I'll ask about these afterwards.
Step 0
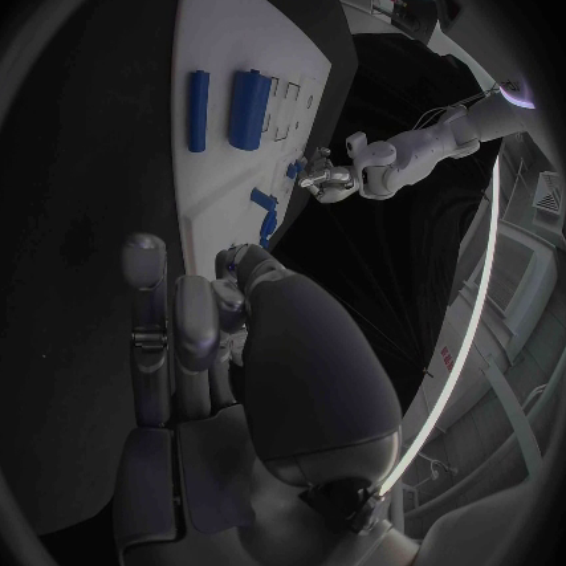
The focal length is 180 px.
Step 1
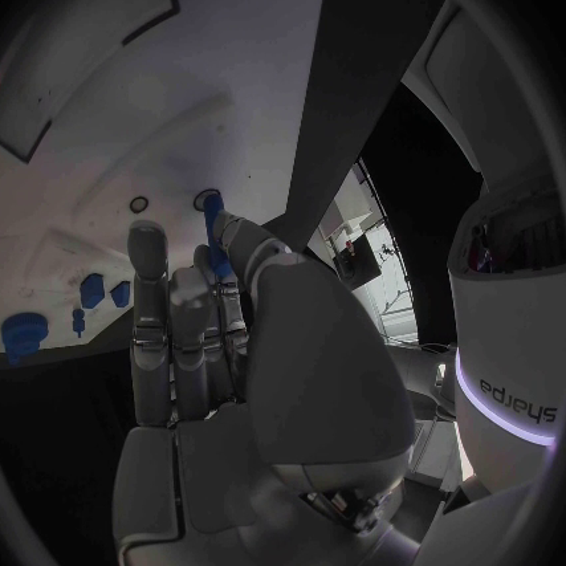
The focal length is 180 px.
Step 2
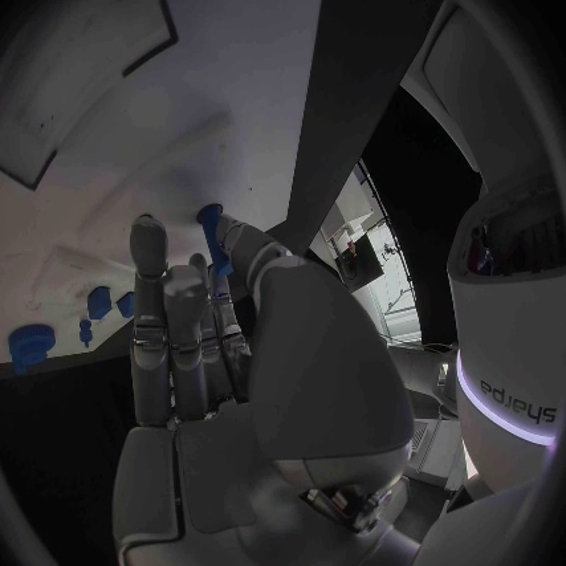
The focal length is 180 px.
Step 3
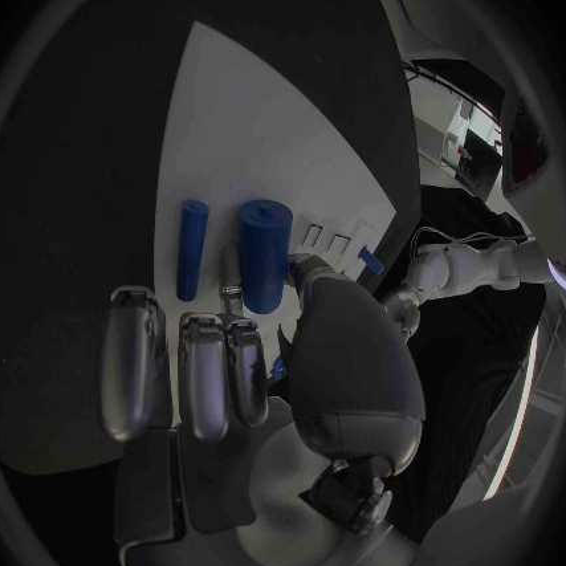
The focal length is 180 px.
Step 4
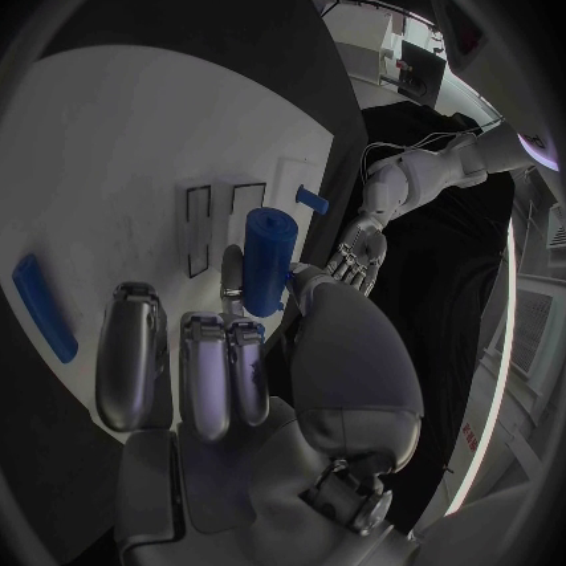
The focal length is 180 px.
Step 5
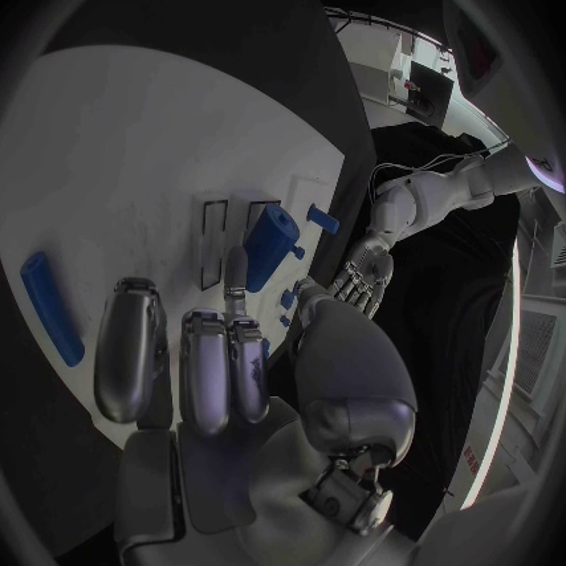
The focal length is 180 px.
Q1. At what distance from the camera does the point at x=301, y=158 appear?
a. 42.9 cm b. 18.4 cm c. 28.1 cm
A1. b

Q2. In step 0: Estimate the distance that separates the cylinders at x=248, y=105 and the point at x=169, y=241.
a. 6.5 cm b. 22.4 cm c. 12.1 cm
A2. c

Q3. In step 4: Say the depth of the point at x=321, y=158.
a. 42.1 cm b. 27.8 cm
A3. b

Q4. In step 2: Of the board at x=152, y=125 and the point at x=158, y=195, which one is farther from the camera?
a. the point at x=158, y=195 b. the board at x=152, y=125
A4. a

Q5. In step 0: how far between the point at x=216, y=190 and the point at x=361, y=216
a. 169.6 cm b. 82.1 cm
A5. b

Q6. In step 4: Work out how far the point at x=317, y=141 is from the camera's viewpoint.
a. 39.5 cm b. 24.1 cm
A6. b

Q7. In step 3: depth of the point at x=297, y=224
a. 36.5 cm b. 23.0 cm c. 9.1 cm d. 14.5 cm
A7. d

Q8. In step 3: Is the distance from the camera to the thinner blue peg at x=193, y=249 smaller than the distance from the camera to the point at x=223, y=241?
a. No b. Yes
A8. b

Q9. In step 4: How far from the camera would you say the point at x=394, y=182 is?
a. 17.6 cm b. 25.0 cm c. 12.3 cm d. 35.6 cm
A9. d

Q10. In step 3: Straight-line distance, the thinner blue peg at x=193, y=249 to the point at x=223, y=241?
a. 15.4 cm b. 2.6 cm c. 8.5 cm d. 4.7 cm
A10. b

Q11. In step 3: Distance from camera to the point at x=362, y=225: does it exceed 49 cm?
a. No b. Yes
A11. a

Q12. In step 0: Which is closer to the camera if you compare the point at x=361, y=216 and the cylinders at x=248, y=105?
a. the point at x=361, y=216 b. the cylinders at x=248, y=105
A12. b

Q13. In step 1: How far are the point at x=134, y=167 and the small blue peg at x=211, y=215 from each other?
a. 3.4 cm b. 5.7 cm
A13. b

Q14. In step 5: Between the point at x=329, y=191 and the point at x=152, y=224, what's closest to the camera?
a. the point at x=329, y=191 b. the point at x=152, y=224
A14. b

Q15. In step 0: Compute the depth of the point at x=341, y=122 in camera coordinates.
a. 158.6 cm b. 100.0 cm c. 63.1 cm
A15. c

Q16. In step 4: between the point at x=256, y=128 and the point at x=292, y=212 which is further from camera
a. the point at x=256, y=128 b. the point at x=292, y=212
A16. b

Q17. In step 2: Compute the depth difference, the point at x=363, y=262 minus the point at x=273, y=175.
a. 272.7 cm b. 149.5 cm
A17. b

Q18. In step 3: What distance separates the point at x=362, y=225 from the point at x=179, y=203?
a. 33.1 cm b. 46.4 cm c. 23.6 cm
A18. c

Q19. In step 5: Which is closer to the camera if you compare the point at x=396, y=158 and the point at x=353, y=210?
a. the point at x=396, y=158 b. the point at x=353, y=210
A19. b

